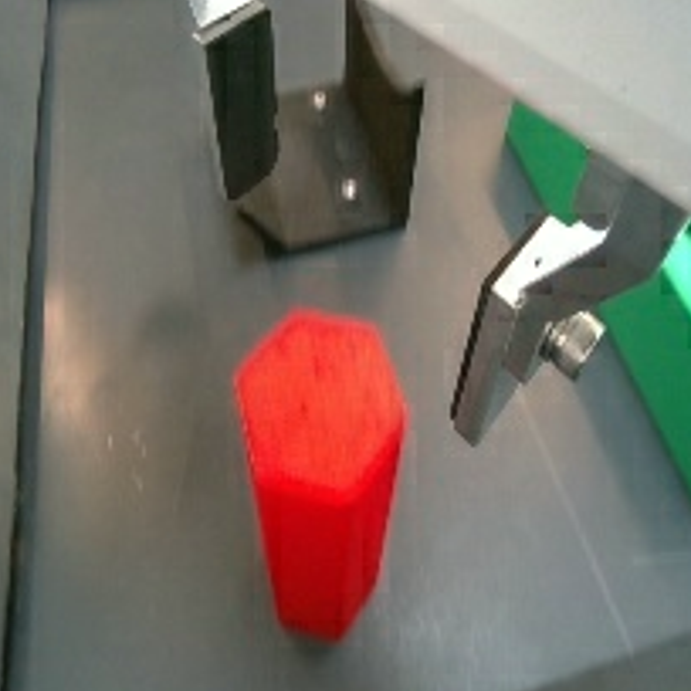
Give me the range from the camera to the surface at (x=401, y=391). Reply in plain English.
Looking through the camera, the surface at (x=401, y=391) is about 27.8 centimetres away.
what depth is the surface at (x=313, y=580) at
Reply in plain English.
The camera sees the surface at (x=313, y=580) at a depth of 17.9 centimetres.
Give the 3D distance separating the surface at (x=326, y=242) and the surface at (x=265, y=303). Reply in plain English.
Going straight from the surface at (x=326, y=242) to the surface at (x=265, y=303) covers 4.9 centimetres.
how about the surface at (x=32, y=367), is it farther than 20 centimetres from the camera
yes
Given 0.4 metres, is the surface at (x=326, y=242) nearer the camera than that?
yes
